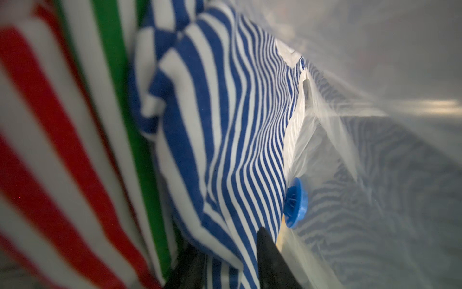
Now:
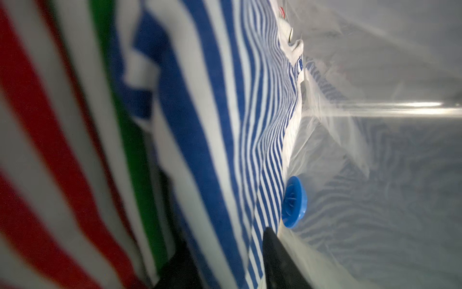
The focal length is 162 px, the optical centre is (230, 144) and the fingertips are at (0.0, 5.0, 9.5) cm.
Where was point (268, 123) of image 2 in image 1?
[258, 128]
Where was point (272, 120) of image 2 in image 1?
[262, 125]
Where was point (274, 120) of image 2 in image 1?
[266, 124]
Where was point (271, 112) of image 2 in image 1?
[260, 119]
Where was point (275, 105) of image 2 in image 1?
[265, 112]
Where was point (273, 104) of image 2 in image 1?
[262, 112]
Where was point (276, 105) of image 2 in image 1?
[266, 112]
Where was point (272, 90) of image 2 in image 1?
[260, 101]
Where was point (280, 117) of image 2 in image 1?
[273, 120]
